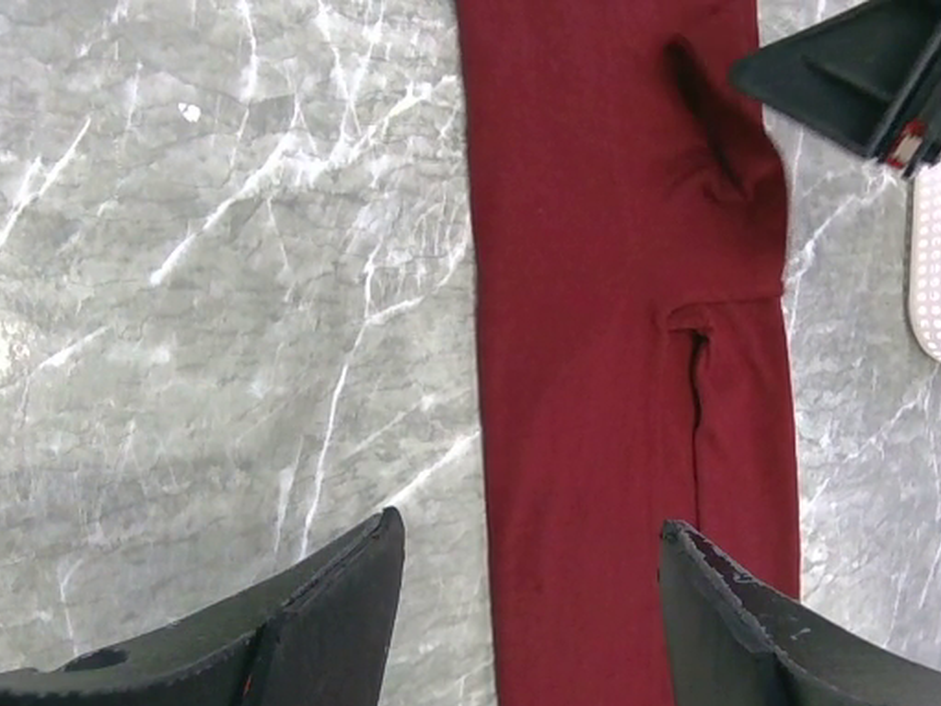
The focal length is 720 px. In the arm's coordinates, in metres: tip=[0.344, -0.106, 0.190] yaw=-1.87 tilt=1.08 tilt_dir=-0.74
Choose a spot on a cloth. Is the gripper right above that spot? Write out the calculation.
Cloth: at (627, 179)
Spot straight below the gripper: (265, 501)
Offset right in the image ≈ 0.182 m
Offset up in the image ≈ 0.174 m
Image right, in the arm's axes = (cos(yaw), sin(yaw)) = (cos(-1.87), sin(-1.87)) = (-0.295, -0.956)
Image up, in the arm's axes = (-sin(yaw), cos(yaw)) = (0.956, -0.295)
Move = offset right × image right + offset up × image up = 0.182 × (-0.295, -0.956) + 0.174 × (0.956, -0.295) = (0.113, -0.225) m
New position = tip + move = (0.344, -0.106) + (0.113, -0.225) = (0.457, -0.331) m
Length of the move = √(0.113² + (-0.225)²) = 0.252 m
Lined up (within 0.02 m)? 0.252 ≥ 0.02, so no
